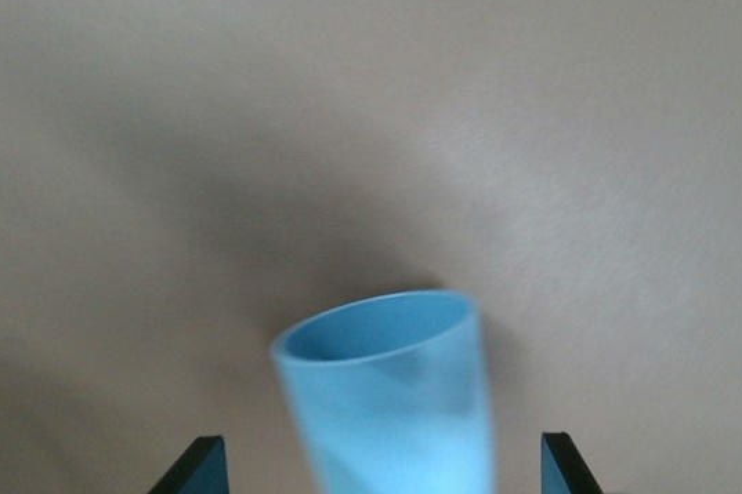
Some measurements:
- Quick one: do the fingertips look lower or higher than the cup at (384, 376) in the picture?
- Lower.
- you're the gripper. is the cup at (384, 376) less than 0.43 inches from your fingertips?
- No.
